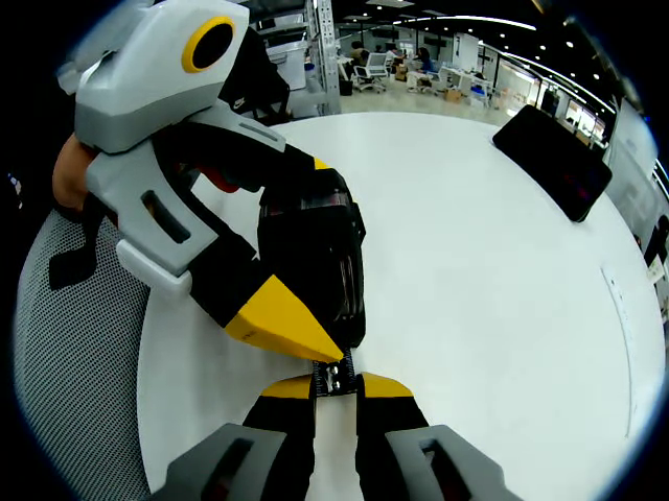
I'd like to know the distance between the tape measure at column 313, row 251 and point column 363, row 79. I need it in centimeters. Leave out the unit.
381.5

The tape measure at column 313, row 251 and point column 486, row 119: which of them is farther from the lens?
point column 486, row 119

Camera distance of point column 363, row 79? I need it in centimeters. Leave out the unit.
255.2

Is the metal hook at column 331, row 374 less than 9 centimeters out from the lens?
No

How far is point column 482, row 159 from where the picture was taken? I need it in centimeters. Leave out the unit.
25.1

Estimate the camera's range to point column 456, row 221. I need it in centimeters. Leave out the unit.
18.7

